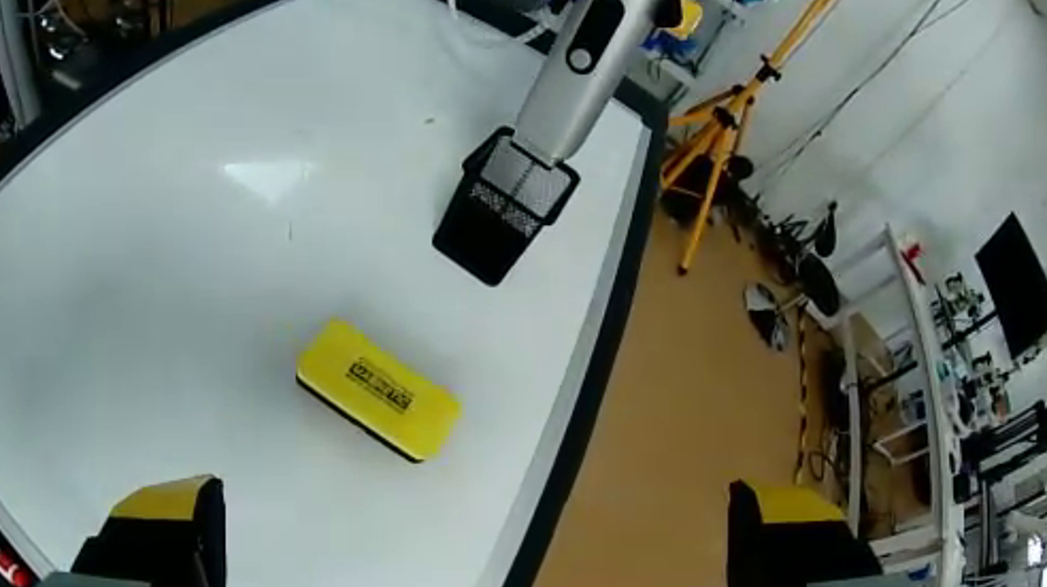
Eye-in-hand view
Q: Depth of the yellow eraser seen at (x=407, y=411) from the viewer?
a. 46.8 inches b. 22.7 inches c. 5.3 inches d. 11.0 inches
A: d. 11.0 inches
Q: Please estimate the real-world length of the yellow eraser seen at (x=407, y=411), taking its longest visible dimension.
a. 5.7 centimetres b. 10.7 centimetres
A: b. 10.7 centimetres
